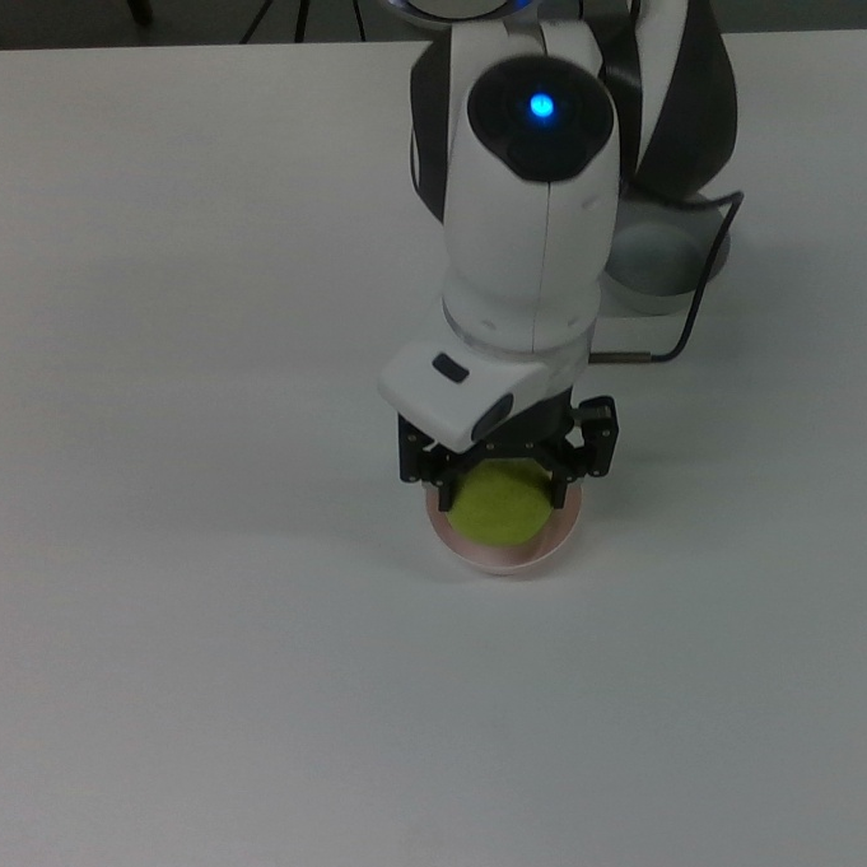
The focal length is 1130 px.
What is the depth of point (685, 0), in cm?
61.1
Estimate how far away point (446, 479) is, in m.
0.76
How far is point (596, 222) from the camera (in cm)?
54.2
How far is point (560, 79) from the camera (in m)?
0.53
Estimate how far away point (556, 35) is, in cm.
59.5
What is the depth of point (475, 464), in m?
0.74
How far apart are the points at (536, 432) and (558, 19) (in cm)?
23.2
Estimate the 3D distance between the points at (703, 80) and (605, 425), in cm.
22.7
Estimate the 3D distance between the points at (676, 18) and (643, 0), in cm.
2.8
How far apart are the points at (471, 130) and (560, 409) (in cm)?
20.8
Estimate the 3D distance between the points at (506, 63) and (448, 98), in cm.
5.6
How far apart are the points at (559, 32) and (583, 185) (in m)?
0.12
